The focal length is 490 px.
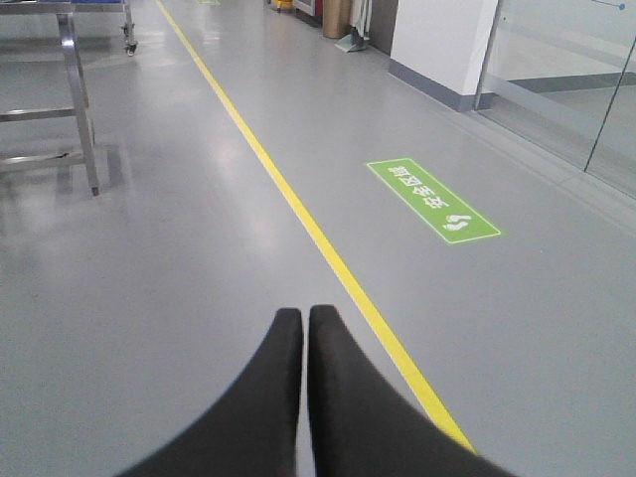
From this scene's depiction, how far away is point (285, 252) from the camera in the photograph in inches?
69.80

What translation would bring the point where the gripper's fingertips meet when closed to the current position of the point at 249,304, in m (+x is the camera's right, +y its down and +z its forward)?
(-0.178, 0.245, 1.414)

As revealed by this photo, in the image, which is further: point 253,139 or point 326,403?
point 253,139

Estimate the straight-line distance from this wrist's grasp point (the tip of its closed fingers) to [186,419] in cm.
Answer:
118.9

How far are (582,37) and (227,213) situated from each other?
1.992 metres

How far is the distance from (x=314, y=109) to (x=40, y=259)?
1879mm

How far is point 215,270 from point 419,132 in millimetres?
1671

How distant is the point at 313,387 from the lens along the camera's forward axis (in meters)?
0.103

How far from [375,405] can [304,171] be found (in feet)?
7.468

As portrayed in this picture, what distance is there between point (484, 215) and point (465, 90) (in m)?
1.331

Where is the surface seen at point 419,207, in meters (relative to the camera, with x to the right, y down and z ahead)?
(0.488, -0.040, 2.122)

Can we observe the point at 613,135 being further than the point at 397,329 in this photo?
Yes

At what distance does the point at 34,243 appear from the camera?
1748 millimetres

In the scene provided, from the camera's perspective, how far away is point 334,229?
192.9 cm

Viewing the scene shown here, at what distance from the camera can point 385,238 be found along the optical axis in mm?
1895

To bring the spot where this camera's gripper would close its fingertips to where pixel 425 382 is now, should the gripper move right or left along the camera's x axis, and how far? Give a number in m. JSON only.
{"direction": "right", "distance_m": 0.316}

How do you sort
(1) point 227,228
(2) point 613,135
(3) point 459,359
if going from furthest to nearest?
(2) point 613,135
(1) point 227,228
(3) point 459,359

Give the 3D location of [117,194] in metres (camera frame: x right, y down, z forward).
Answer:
(-0.791, -0.093, 2.066)

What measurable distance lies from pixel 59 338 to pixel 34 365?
0.100 metres

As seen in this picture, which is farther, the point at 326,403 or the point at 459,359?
the point at 459,359

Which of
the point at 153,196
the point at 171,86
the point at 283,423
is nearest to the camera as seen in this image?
the point at 283,423

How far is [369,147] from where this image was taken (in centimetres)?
263.5

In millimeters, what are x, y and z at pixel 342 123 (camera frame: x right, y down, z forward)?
(210, -549, 2902)

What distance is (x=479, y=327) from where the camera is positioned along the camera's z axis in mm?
1507

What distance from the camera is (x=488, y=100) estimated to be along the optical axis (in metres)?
3.145

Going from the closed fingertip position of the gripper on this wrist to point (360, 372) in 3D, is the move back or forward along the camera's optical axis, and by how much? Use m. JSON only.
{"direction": "back", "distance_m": 0.034}

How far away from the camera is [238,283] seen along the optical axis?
161.7 centimetres
